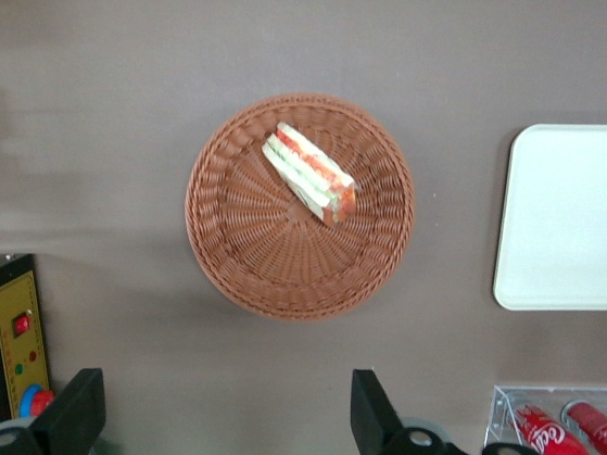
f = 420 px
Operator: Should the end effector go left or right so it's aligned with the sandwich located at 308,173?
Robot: right
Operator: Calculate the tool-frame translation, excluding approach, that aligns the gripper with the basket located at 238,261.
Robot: 0.019 meters left; 0.046 meters down
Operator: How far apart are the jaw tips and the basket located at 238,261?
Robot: roughly 0.425 meters
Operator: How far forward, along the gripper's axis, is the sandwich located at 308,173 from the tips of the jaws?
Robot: roughly 0.344 meters
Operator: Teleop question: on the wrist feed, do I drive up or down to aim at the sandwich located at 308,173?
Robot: up
